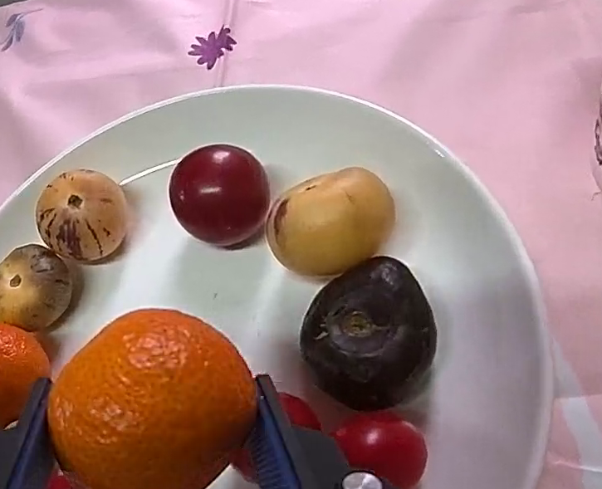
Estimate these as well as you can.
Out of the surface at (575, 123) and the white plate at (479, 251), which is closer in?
white plate at (479, 251)
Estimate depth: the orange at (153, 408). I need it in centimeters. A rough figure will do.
9
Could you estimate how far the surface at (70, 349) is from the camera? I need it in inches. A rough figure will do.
8
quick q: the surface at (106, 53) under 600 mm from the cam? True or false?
true
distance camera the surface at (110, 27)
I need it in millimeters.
332
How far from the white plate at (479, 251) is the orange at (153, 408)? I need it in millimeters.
124
